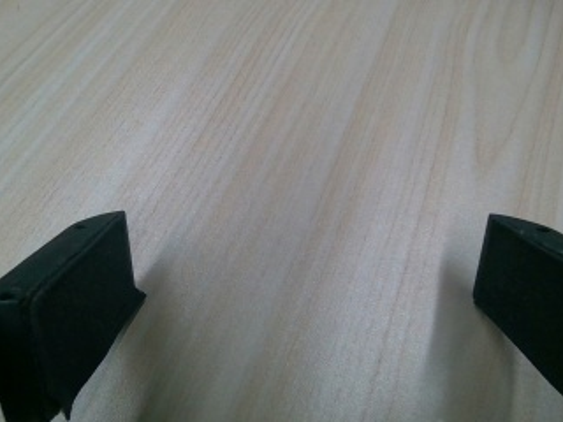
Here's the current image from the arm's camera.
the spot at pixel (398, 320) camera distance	97 millimeters.
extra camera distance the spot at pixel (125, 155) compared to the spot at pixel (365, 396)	28 millimeters.
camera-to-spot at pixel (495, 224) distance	83 millimeters.
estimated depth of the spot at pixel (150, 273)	101 millimeters.
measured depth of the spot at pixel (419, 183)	116 millimeters.
